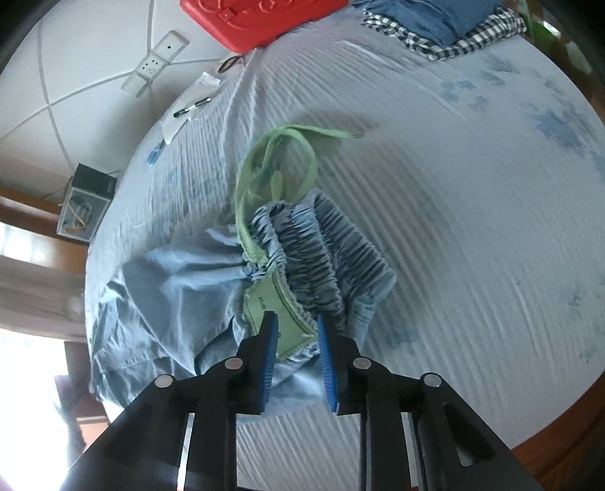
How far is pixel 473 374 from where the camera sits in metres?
0.127

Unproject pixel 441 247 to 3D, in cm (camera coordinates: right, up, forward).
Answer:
(11.2, 0.8, 15.9)

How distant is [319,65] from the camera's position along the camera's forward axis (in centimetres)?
25.9

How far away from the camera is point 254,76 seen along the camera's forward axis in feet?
1.072

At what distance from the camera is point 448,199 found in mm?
161

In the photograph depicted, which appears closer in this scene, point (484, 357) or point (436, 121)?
point (484, 357)

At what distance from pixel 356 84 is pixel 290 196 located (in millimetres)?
173

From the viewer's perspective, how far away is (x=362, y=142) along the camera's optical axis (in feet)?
0.680

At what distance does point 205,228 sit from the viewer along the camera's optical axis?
0.290m

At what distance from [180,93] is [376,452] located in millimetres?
933

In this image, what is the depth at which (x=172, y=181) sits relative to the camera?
1.210ft

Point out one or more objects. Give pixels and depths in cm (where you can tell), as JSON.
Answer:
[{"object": "green sewn-in label", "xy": [278, 306]}, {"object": "pen", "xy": [193, 107], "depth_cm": 40.0}, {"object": "red case", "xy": [257, 19]}, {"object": "white power strip", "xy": [155, 62]}]

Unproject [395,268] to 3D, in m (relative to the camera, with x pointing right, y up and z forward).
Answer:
(0.076, -0.008, 0.175)

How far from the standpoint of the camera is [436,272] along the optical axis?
6.25 inches

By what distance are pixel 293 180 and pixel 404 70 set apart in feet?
0.678

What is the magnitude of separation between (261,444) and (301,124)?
37.8 cm

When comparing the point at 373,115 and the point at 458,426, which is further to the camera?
the point at 373,115
